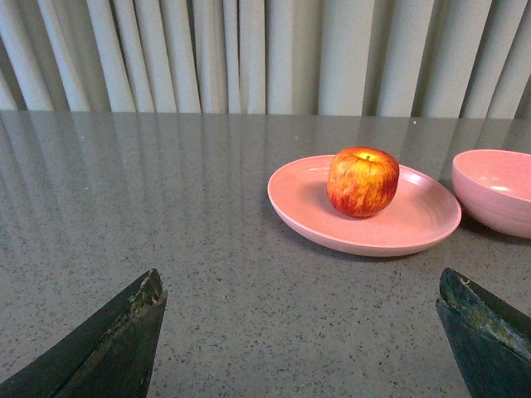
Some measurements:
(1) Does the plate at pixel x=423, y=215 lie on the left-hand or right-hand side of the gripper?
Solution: Right.
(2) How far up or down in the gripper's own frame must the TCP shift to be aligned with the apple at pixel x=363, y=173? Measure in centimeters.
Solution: Down 6 centimeters.
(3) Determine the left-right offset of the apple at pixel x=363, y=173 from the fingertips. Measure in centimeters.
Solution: Right 8 centimeters.
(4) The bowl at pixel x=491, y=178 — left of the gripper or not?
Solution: No.
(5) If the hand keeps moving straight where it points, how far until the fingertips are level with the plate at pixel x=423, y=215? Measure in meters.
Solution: 0.22 meters.
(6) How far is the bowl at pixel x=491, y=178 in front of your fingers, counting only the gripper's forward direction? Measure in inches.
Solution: 11 inches.
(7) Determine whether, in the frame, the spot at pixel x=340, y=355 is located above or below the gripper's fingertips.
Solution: Below.
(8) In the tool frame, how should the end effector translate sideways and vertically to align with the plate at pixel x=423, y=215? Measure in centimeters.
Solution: Right 16 centimeters, down 12 centimeters.
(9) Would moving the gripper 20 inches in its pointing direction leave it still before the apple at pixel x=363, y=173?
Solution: No.
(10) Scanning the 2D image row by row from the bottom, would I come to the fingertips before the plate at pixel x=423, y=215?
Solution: Yes.
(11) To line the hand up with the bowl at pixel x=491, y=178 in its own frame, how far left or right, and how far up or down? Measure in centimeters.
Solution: Right 26 centimeters, down 10 centimeters.
